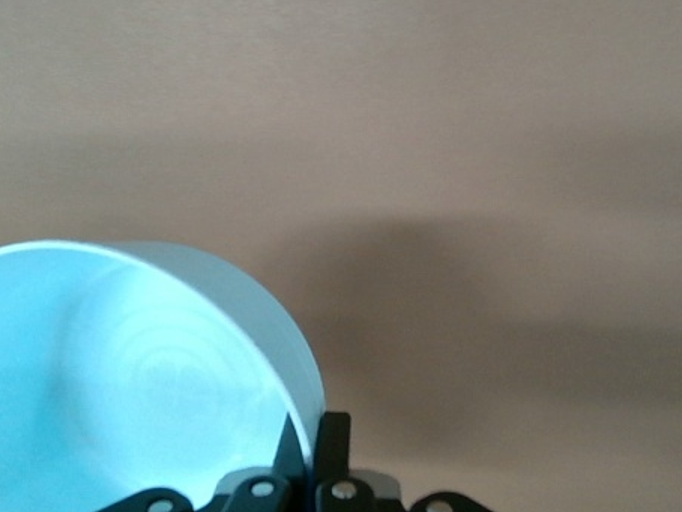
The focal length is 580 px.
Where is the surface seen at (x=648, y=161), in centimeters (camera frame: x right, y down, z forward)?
(12.0, -3.7, 22.1)

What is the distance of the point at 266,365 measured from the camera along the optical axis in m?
0.129

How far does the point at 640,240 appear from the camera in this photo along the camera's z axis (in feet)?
0.754

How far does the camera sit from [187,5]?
25.3 centimetres

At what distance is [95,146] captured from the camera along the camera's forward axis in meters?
0.285

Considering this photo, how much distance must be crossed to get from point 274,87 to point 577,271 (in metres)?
0.152

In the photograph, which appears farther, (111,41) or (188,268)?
(111,41)

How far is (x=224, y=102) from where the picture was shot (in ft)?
0.856

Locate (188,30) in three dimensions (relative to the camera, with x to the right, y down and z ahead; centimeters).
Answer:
(-6.8, -10.0, 25.6)

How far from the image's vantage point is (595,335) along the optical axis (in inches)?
9.67

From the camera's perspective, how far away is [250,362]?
0.177 meters

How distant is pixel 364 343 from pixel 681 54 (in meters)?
0.177

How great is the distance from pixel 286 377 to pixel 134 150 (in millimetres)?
188

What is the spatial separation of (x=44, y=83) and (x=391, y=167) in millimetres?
176

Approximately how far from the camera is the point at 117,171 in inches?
11.27

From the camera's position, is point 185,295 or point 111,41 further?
point 111,41

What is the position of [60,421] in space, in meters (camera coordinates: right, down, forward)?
(-0.088, 0.052, 0.185)

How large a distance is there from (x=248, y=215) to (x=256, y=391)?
0.113 m

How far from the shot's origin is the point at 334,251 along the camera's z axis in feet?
0.878

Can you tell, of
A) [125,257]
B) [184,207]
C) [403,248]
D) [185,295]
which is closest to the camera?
[125,257]

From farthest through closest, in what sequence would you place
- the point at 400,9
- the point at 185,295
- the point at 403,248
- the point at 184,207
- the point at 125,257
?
the point at 184,207 > the point at 403,248 > the point at 400,9 > the point at 185,295 > the point at 125,257

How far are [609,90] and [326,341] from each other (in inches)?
6.49
